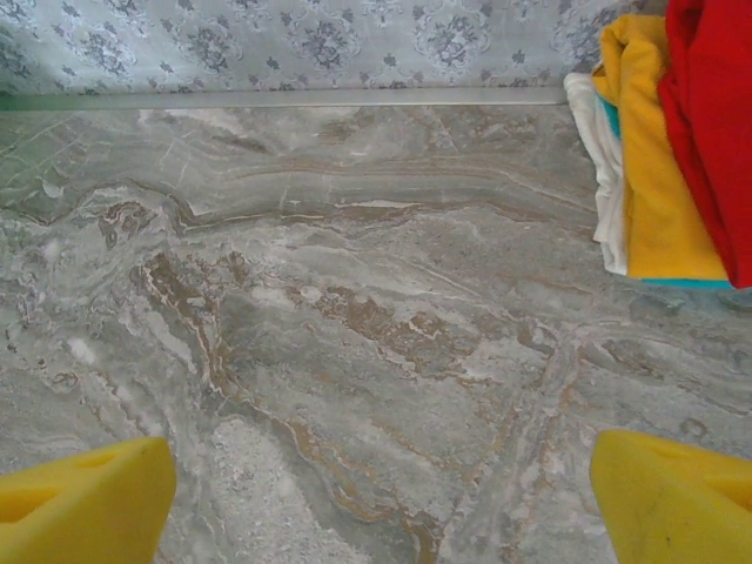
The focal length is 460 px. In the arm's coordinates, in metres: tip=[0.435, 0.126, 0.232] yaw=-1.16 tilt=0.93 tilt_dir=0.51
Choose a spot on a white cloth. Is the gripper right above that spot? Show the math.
White cloth: pixel (602, 143)
Where the gripper would land: (431, 497)
Error right in the image ≈ 0.150 m
Error up in the image ≈ 0.245 m
Image right, in the arm's axes = (cos(yaw), sin(yaw)) = (cos(-1.16), sin(-1.16)) = (0.399, -0.917)
Image up, in the arm's axes = (-sin(yaw), cos(yaw)) = (0.917, 0.399)
Move = error right × image right + error up × image up = 0.150 × (0.399, -0.917) + 0.245 × (0.917, 0.399) = (0.285, -0.040) m
Target = tip + move = (0.435, 0.126) + (0.285, -0.040) = (0.720, 0.086) m
Distance to move = √(0.285² + (-0.040)²) = 0.288 m
Lined up (within 0.02 m)? 0.288 ≥ 0.02, so no
